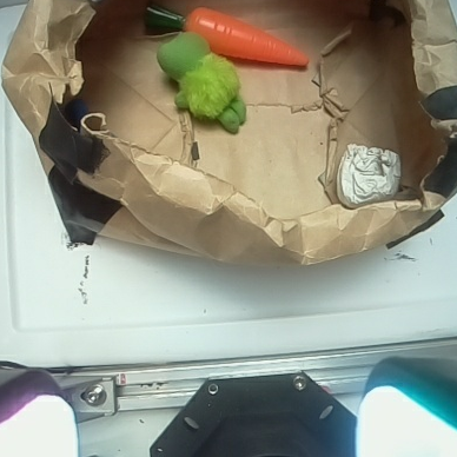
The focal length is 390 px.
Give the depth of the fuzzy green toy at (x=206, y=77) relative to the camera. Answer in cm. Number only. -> 29.2
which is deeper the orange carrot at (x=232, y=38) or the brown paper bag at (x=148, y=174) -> orange carrot
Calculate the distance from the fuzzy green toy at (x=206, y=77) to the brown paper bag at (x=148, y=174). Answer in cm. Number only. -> 13.5
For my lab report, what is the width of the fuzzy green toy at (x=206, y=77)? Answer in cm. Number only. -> 4.9
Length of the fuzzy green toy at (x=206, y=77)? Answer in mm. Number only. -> 87
